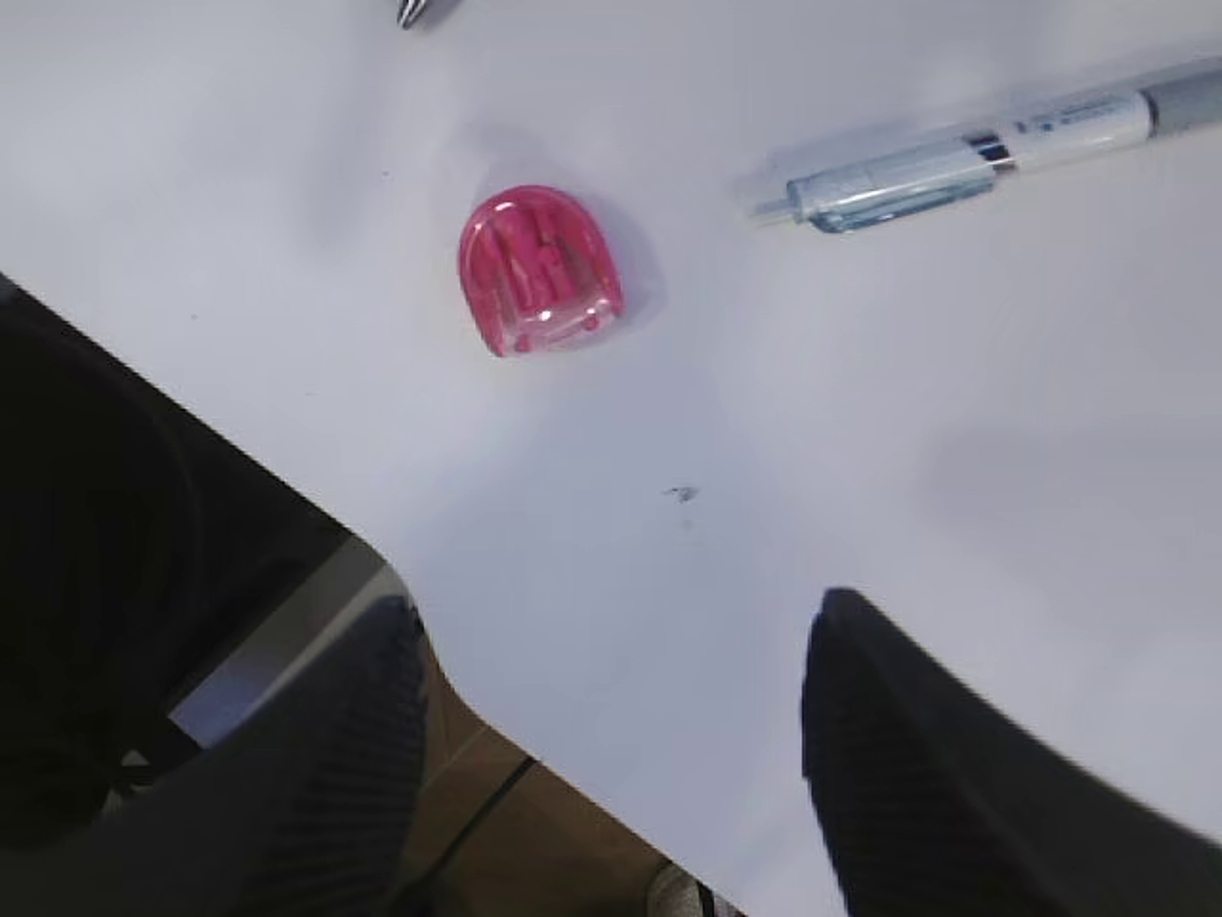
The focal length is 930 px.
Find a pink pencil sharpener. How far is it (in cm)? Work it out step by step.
Location: (541, 285)
Endpoints: (507, 192), (563, 346)
Size in the image = sqrt((563 - 507)^2 + (346 - 192)^2) = 164 px
Physical size: about 4.0 cm
Distance from the camera = focal length * physical size / size in the image = 930 * 4.0 / 164 = 22.7 cm
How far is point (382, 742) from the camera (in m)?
0.101
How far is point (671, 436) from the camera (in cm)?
25.7
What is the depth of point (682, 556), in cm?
26.9
